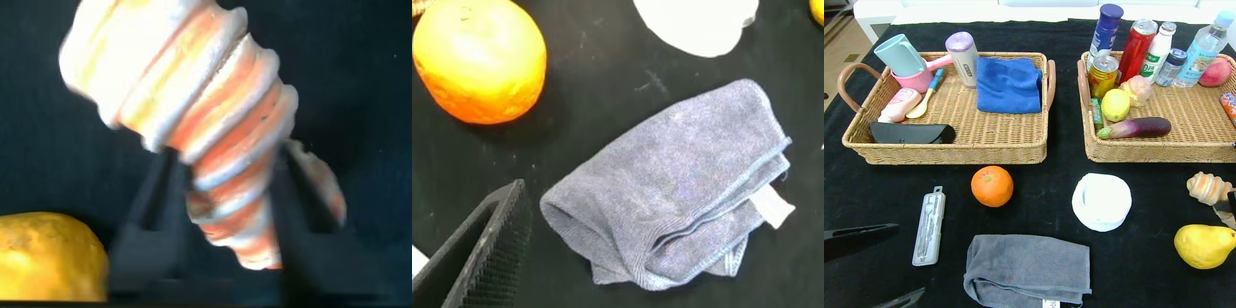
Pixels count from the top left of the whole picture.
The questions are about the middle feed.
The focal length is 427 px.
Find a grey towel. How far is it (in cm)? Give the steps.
Pixel: (674, 183)
Edges: (635, 126), (733, 274)
Apparent span = sqrt((733 - 635)^2 + (274 - 126)^2) = 178 px
Physical span ≈ 12.0 cm
Depth = focal length * physical span / apparent span = 427 * 12.0 / 178 = 28.8 cm
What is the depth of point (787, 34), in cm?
40.6
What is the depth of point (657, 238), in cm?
24.6
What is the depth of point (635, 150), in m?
0.28
